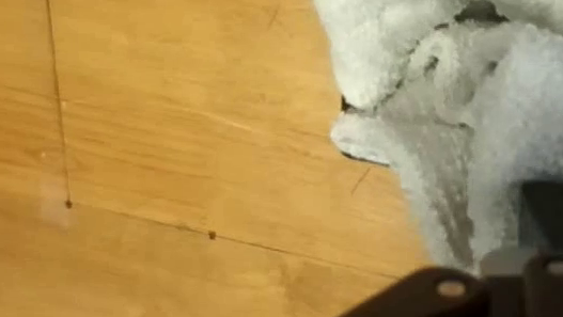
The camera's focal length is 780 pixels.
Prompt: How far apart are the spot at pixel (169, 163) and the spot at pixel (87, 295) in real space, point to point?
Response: Roughly 11.5 cm

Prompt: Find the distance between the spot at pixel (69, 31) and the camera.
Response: Roughly 42.1 cm

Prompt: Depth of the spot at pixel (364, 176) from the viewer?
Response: Roughly 38.9 cm

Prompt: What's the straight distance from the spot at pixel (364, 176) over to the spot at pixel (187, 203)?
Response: Roughly 10.5 cm

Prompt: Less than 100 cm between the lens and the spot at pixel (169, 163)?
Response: Yes

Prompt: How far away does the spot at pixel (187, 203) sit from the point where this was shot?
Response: Roughly 43.9 cm

